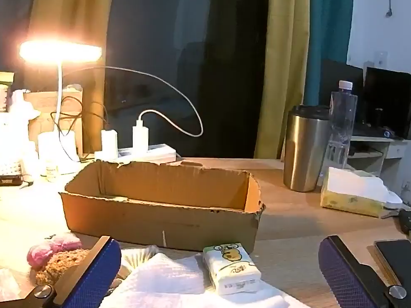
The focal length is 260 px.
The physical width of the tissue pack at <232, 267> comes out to 0.049 m.
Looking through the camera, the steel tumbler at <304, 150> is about 0.470 m away.
